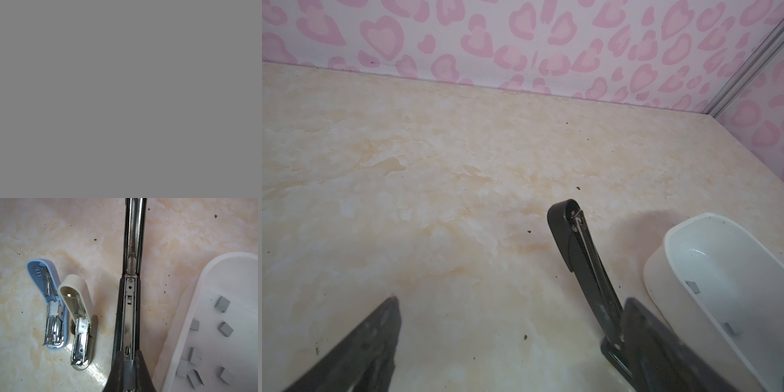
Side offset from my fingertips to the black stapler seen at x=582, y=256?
70 mm to the right
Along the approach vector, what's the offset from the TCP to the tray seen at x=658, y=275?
141 mm
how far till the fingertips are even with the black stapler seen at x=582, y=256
108 mm
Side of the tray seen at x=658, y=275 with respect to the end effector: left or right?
right
